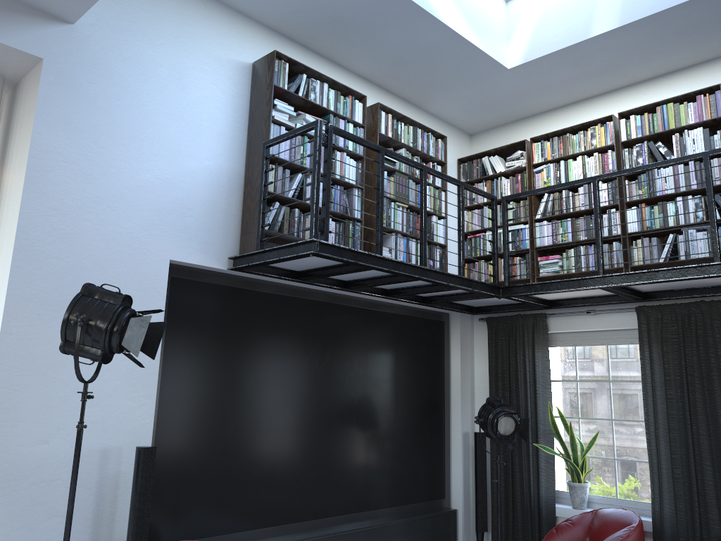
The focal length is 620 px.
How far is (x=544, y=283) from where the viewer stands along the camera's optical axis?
5244 mm

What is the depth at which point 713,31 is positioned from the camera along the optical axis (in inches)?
201

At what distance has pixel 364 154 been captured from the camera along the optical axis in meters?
5.43

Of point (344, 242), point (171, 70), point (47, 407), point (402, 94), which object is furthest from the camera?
point (402, 94)

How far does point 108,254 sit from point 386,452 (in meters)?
3.11

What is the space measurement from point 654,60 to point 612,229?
1.55m

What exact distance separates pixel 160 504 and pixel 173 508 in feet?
0.33

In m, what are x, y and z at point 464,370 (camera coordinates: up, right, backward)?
(-1.31, 1.09, -6.53)

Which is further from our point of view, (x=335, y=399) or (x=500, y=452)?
(x=500, y=452)

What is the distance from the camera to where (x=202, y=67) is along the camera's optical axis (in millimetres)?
4691

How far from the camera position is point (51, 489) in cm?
354

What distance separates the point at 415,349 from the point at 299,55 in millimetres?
2998

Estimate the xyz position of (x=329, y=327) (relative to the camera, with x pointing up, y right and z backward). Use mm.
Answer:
(-708, -266, -5408)

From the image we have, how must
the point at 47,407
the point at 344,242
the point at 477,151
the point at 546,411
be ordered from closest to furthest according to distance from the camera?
the point at 47,407, the point at 344,242, the point at 546,411, the point at 477,151

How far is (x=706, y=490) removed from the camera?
4840mm

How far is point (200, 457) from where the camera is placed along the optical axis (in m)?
4.36

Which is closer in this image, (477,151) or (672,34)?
(672,34)

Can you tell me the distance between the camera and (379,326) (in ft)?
19.2

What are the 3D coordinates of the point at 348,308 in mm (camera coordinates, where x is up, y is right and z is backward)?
(-563, -111, -5600)

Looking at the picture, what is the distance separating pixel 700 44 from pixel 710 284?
2.04 meters

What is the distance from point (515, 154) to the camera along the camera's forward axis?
21.4ft

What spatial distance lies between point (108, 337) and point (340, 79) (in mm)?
3506
